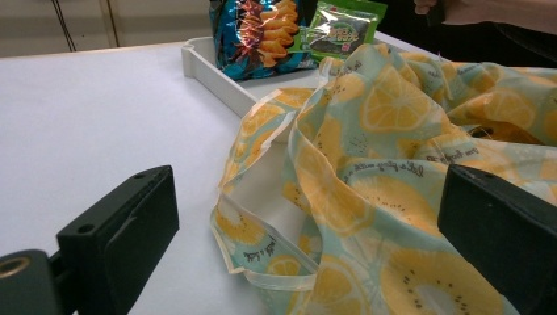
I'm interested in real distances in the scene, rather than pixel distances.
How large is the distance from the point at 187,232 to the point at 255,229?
57mm

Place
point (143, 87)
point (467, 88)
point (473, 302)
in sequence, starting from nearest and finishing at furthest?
point (473, 302) → point (467, 88) → point (143, 87)

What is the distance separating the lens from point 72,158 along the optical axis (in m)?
0.233

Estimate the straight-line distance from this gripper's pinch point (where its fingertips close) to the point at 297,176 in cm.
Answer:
3.4

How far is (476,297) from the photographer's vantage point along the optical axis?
104 millimetres

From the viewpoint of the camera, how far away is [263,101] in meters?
0.249

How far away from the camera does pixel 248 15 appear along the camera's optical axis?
13.12 inches

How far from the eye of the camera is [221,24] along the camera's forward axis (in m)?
0.332

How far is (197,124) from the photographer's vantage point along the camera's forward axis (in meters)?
0.288

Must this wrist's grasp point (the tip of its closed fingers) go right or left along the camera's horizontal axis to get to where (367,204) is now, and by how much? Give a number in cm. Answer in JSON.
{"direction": "right", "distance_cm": 2.8}

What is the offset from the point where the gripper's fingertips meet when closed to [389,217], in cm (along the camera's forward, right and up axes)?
(0.2, 3.6, -1.7)

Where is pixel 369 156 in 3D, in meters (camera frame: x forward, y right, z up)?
(0.164, 0.052, 0.001)

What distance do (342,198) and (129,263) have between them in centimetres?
9.1

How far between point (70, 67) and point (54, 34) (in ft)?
3.728

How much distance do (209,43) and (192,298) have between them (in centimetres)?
31.7

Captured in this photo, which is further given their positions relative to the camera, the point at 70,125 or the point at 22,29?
the point at 22,29

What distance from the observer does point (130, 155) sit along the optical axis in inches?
9.60

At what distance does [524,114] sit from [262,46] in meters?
0.263

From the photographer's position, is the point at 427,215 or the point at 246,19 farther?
the point at 246,19

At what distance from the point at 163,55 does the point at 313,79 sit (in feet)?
0.706

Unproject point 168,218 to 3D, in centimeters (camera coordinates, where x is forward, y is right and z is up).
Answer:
(8.3, -3.2, -1.8)

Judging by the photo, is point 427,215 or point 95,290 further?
point 427,215

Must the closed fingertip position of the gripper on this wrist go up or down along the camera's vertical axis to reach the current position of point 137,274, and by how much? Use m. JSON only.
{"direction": "down", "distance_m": 0.021}

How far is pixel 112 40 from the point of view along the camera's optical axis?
1308 mm

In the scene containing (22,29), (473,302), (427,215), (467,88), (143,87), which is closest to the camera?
(473,302)

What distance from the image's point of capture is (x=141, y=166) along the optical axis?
0.773ft

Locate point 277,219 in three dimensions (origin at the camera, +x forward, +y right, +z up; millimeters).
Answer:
(207, -1, -45)
